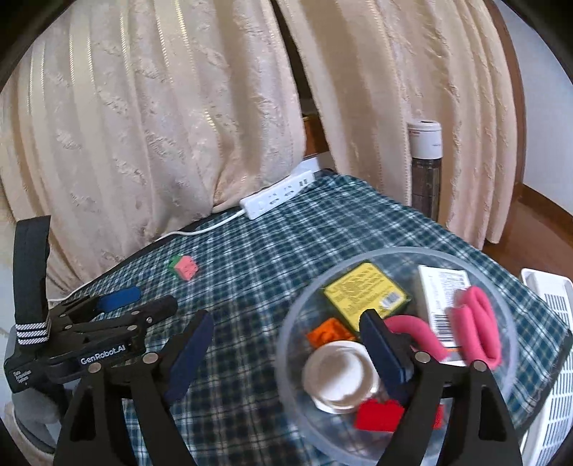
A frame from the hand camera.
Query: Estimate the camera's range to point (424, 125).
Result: approx. 420mm
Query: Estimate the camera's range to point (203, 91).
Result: approx. 379mm
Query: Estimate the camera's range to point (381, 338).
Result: approx. 82mm
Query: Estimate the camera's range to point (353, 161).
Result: approx. 567mm
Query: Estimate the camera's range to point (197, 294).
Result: approx. 326mm
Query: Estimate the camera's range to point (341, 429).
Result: approx. 134mm
